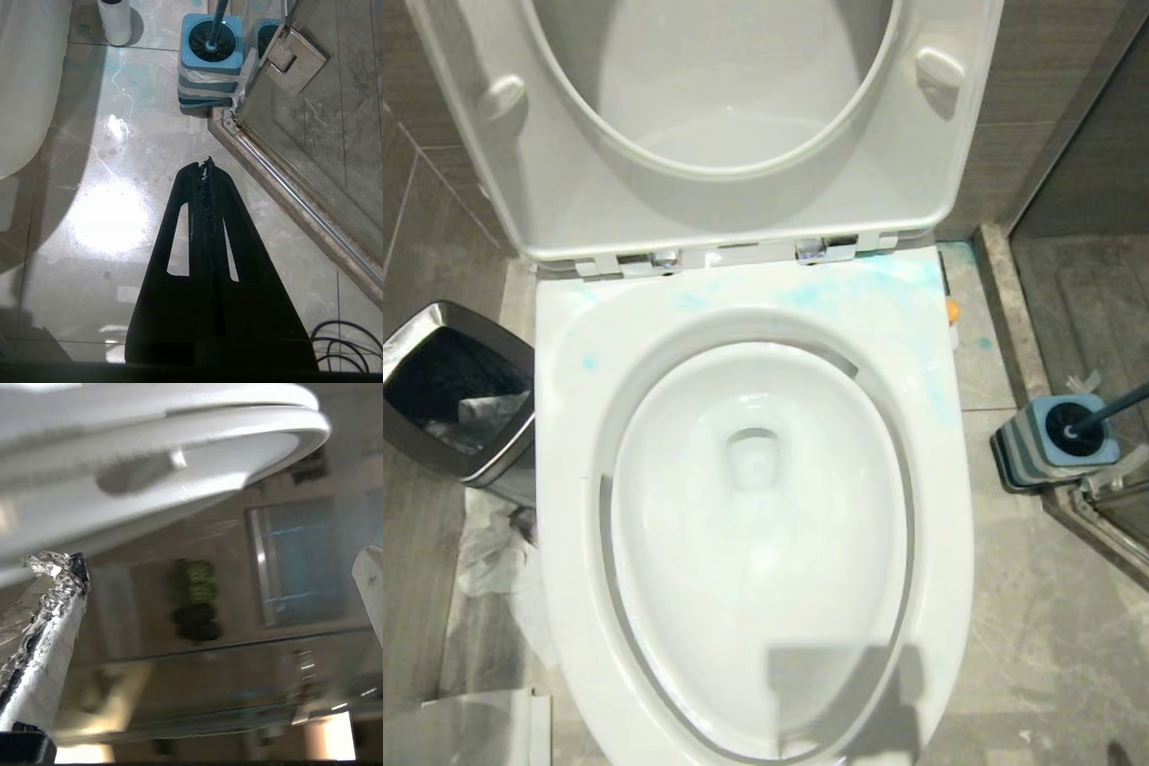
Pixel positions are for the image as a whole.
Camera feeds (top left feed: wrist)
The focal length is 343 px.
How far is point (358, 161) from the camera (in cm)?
47.6
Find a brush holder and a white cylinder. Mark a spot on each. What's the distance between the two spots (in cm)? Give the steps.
Brush holder: at (211, 50), depth ≈ 50.3 cm
White cylinder: at (114, 19), depth ≈ 65.9 cm
Difference across the image ≈ 21.2 cm
Depth difference = 65.9 - 50.3 = 15.6 cm
Distance = √(difference across the image² + depth difference²) = √(21.2² + 15.6²) = 26.3 cm
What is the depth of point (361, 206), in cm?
53.4
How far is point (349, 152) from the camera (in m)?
0.477
